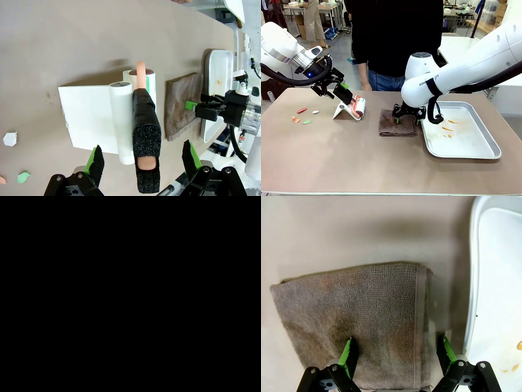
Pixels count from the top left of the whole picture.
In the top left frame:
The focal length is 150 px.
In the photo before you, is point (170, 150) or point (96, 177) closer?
point (96, 177)

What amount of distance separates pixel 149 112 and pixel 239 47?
1.81 metres

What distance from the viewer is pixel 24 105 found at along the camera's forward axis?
0.542 ft

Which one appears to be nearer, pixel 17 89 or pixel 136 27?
pixel 17 89

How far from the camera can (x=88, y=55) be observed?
0.685 ft

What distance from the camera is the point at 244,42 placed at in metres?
1.45

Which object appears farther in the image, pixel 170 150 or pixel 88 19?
pixel 170 150

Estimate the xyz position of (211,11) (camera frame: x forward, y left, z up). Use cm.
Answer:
(215.0, -150.7, 180.6)

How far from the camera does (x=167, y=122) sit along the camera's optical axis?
366 millimetres

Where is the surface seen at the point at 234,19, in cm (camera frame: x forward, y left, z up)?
(215.1, -208.4, 177.4)

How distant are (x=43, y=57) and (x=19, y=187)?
0.731 ft

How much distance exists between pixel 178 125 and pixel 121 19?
0.31 m

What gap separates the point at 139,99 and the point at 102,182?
239mm

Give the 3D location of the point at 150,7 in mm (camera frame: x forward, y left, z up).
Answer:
(254, -34, 202)

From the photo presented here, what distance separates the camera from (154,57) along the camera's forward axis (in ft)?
0.96

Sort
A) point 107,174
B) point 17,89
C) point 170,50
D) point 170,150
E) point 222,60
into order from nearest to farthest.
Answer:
point 17,89
point 107,174
point 170,50
point 170,150
point 222,60

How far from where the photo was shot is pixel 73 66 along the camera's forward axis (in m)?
0.20

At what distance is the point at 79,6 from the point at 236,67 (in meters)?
1.76

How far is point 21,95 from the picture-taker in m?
0.16

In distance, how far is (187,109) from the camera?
406 millimetres

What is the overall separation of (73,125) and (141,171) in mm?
134

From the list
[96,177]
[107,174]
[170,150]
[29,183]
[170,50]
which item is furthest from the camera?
[170,150]

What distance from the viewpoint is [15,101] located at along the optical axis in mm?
156
